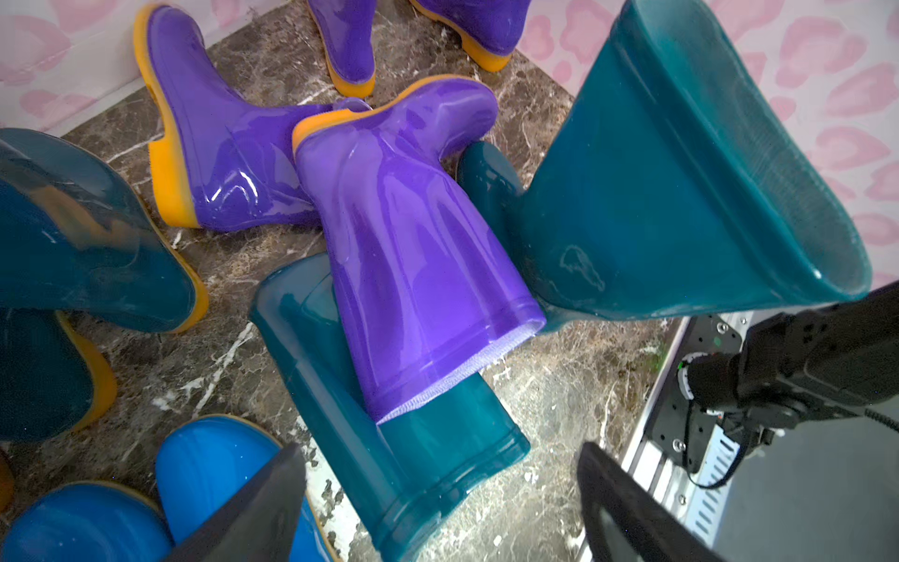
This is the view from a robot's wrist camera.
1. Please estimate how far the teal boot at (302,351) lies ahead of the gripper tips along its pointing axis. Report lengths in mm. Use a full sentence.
Along the gripper's pointing direction, the teal boot at (302,351) lies ahead of the fingertips by 117 mm.
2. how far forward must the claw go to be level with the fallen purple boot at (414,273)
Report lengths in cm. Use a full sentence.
Measured along the approach axis, the fingertips are short of the fallen purple boot at (414,273) by 15.0 cm.
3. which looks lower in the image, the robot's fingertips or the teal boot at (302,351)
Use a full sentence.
In the image, the robot's fingertips appear lower than the teal boot at (302,351).
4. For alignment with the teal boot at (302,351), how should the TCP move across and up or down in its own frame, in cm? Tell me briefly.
Go 9.7 cm to the left and 5.5 cm down.
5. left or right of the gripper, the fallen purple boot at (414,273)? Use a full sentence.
To line up with the fallen purple boot at (414,273), the gripper must shift left.
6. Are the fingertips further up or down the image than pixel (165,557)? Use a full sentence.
In the image, the fingertips appear further up.
